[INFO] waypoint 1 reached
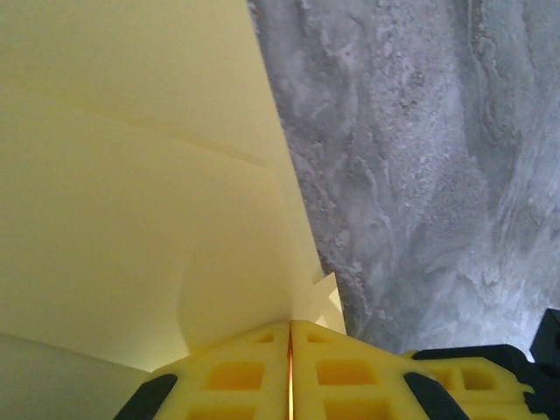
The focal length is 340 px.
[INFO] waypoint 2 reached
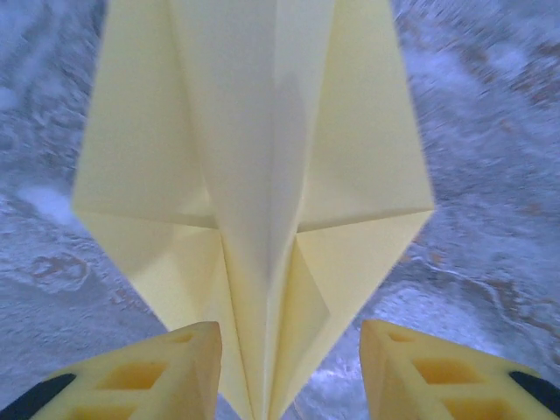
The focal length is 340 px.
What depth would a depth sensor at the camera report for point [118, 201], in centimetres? 10.5
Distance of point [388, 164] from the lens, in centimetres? 11.4
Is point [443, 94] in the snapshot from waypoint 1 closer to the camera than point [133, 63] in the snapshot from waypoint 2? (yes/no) No
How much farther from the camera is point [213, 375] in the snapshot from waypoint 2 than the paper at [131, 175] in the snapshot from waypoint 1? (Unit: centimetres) 2.4
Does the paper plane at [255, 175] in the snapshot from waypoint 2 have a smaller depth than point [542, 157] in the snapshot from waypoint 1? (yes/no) Yes
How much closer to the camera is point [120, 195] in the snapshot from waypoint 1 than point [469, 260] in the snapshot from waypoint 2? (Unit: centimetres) 9.2
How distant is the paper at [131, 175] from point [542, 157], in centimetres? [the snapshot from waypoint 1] 27.2
